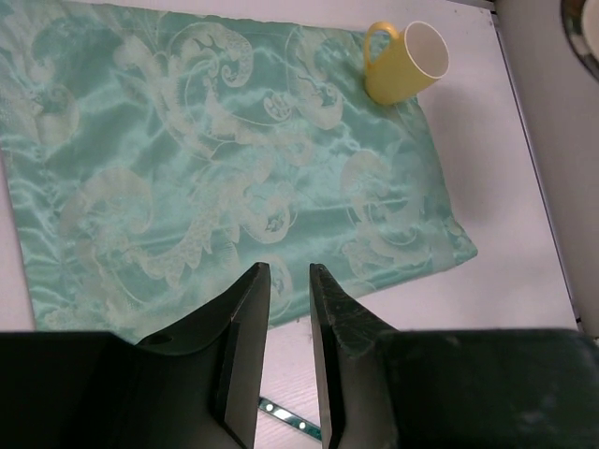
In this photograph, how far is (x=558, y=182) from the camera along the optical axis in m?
0.74

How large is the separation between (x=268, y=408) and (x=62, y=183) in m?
0.31

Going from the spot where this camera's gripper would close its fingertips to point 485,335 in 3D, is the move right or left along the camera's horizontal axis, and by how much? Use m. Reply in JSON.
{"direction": "right", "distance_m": 0.023}

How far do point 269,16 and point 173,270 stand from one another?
36.2 cm

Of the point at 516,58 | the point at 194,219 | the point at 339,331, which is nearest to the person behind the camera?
the point at 339,331

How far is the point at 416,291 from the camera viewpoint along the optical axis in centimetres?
53.1

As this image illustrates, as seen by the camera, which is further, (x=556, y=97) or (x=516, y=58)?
(x=516, y=58)

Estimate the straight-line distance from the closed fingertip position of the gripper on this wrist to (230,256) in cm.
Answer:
27.4

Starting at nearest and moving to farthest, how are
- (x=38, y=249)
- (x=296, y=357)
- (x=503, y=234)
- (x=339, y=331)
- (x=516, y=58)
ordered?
(x=339, y=331), (x=38, y=249), (x=296, y=357), (x=503, y=234), (x=516, y=58)

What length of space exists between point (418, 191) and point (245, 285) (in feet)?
1.62

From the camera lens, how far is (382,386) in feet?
0.12

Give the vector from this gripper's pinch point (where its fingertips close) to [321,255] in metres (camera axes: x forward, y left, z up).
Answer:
(0.315, -0.030, -0.017)

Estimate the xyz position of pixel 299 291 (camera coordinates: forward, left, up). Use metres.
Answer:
(0.443, 0.003, -0.074)

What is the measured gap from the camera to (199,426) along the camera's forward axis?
0.06 metres

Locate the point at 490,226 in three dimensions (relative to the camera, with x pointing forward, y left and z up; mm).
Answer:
(630, -327, 5)

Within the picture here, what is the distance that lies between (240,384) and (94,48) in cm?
42.2

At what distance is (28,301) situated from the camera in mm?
324

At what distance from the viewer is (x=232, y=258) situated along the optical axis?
0.41 m

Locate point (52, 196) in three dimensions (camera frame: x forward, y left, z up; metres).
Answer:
(0.343, 0.236, 0.031)

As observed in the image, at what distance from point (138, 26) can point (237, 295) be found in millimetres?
416

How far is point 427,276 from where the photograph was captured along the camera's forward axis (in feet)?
1.79

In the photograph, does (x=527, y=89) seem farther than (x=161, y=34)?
Yes

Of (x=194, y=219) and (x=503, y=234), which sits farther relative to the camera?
(x=503, y=234)

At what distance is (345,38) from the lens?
53.7 cm

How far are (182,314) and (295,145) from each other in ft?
0.81

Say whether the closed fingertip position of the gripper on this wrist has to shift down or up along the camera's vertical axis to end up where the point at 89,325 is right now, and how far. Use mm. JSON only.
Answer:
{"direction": "down", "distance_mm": 74}

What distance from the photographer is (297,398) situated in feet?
1.39
